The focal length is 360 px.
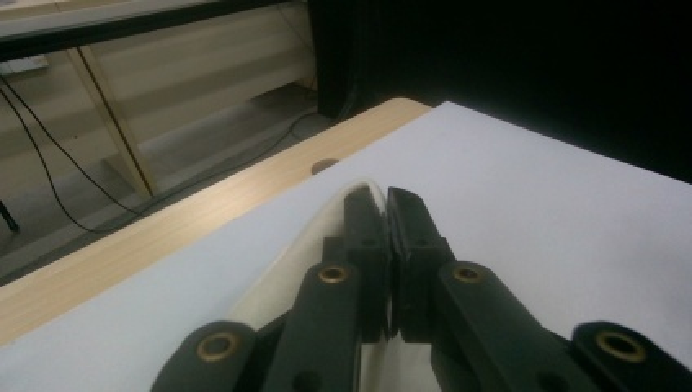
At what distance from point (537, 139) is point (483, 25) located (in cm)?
63.3

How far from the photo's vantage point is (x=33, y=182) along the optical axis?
110.1 cm

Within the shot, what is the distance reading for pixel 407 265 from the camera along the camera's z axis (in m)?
0.078

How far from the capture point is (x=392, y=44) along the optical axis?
1313mm

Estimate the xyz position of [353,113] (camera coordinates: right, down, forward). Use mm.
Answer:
(30, -365, 1566)

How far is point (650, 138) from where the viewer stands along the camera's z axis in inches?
29.79

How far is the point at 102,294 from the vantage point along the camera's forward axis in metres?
0.312

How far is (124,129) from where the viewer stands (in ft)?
4.180

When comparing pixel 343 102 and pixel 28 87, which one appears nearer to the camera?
pixel 28 87

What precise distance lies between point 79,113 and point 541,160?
1.334 meters

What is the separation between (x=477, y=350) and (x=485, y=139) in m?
0.488

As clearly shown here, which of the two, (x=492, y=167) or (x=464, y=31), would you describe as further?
(x=464, y=31)

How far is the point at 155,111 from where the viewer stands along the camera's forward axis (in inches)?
52.55

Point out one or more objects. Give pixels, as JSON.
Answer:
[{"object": "cloth", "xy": [327, 234]}]

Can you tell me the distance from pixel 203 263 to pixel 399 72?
1.185 m

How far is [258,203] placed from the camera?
43.8 centimetres

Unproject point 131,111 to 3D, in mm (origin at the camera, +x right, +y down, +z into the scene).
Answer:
(-777, -305, 1272)
